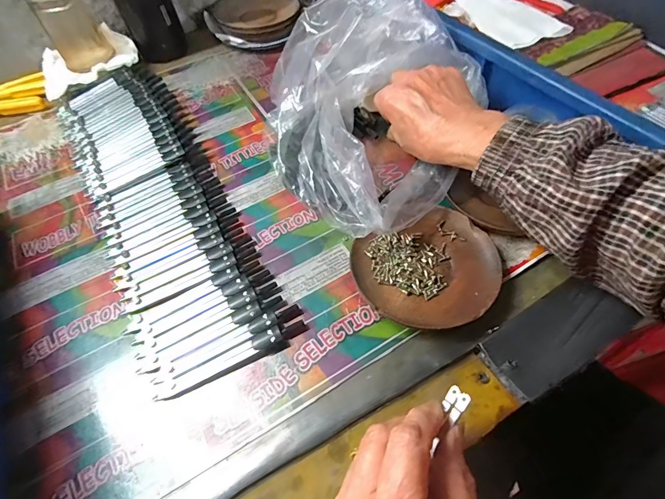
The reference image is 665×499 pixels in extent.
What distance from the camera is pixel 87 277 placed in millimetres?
325

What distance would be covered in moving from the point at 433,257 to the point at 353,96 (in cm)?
18.7

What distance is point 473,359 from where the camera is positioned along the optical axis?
0.268 metres

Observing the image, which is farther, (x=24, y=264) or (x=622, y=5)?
(x=622, y=5)

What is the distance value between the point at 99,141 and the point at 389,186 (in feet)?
1.033

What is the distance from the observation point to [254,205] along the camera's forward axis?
1.185 feet

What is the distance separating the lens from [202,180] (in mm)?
377

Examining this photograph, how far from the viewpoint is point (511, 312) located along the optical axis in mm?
285

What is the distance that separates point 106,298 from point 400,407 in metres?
0.251

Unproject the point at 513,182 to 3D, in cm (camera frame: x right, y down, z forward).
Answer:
(12.7, -4.6, 26.1)

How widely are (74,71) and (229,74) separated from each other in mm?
185

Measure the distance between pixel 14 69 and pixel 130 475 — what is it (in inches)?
20.17

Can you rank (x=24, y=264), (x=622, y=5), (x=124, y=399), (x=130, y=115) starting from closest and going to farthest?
(x=124, y=399) < (x=24, y=264) < (x=130, y=115) < (x=622, y=5)

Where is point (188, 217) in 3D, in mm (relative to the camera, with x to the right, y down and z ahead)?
(-133, -29, 347)

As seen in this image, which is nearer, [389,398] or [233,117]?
[389,398]

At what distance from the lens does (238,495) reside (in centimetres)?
23.3

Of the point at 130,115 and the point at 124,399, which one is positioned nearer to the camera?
the point at 124,399

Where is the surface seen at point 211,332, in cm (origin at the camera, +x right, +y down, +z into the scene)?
(-9.2, 6.4, 28.6)

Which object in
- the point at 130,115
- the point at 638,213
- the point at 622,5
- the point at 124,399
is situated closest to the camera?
the point at 638,213

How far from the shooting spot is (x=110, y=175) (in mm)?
376

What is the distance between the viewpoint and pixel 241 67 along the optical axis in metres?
0.492

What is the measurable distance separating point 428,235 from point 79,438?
29.9 cm

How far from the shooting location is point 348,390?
0.858 feet
